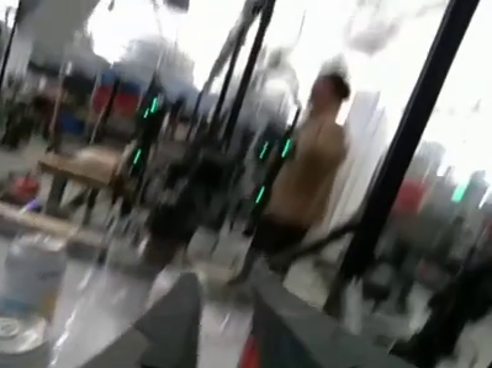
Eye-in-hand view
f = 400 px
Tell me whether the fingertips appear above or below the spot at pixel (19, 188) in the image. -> below
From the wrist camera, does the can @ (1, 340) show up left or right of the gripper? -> left
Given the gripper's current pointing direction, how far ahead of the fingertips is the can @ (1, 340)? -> approximately 12.5 cm
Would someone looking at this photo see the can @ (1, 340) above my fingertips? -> no
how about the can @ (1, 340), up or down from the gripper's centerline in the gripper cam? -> down
